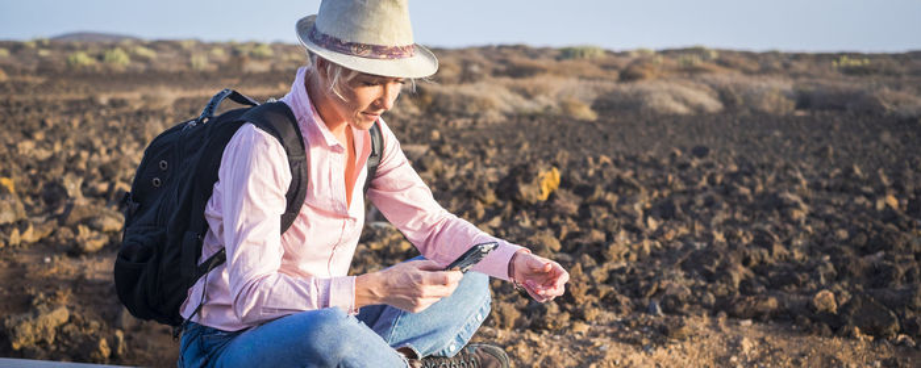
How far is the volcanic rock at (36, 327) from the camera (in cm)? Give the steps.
Edge pixels: (8, 337), (70, 313)
True size ≈ 29.4 cm
Apparent size = sqrt((70 - 8)^2 + (337 - 313)^2) = 66 px
Focal length ≈ 840 px
Distance from the camera = focal length * true size / apparent size = 840 * 29.4 / 66 = 374.2 cm
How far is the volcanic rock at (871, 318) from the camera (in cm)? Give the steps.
Edge pixels: (844, 307), (900, 328)
True size ≈ 28.2 cm
Apparent size = sqrt((900 - 844)^2 + (328 - 307)^2) = 60 px
Distance from the camera = focal length * true size / apparent size = 840 * 28.2 / 60 = 394.8 cm
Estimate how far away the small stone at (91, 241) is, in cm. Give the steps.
Edge pixels: (74, 239), (109, 239)
True size ≈ 21.4 cm
Apparent size = 109 - 74 = 35 px
Distance from the camera = focal length * true size / apparent size = 840 * 21.4 / 35 = 513.6 cm
